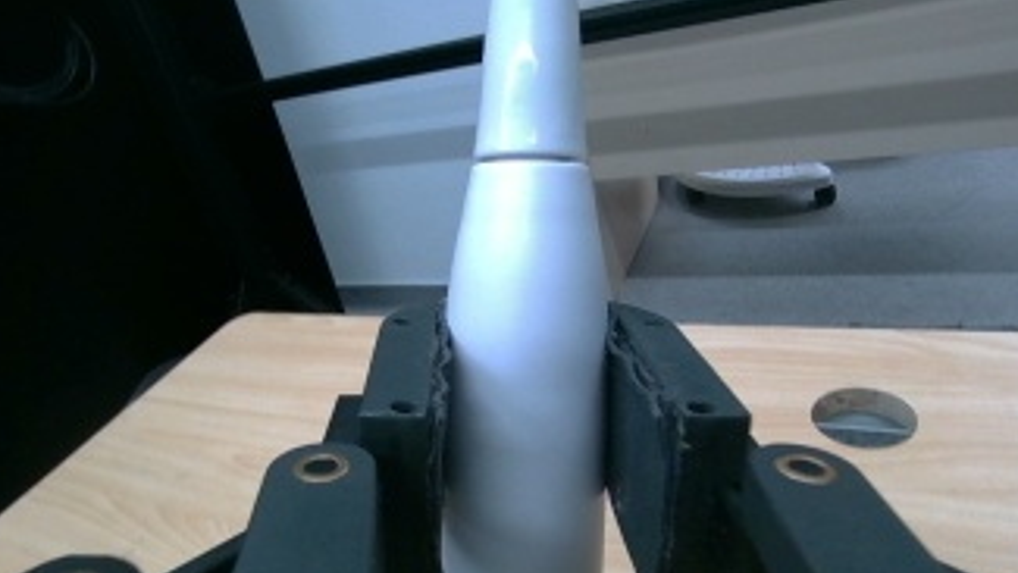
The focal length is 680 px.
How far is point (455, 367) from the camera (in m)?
0.10
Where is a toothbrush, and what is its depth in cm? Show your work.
Location: (524, 411)
Opposite edges: (446, 315), (605, 318)
Size in pixels = sqrt((605 - 446)^2 + (318 - 315)^2) = 159 px
Physical size ≈ 2.3 cm
Depth = focal length * physical size / size in pixels = 680 * 2.3 / 159 = 9.8 cm
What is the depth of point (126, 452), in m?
0.52
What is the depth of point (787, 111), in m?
1.22
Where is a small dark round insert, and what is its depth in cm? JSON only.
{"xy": [862, 414], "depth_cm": 36.6}
